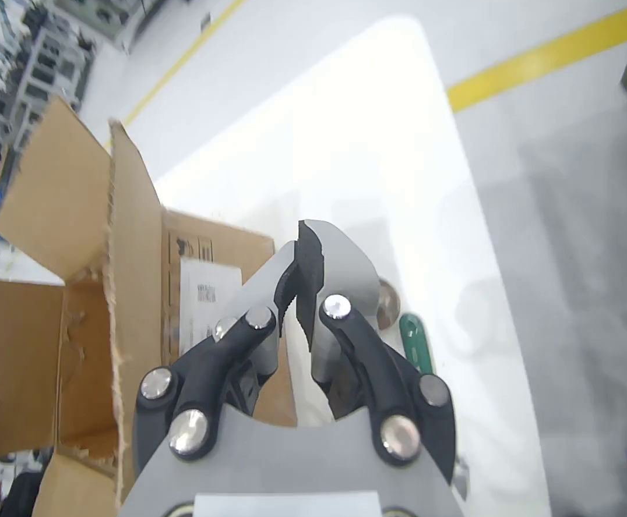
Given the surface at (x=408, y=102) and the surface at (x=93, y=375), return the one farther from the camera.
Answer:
surface at (x=93, y=375)
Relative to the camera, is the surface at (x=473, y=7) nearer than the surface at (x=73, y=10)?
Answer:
Yes
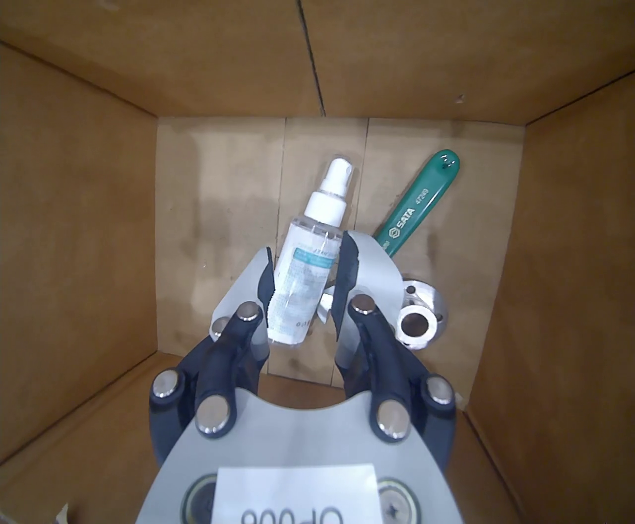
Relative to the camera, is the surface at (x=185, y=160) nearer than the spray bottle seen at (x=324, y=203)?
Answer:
No
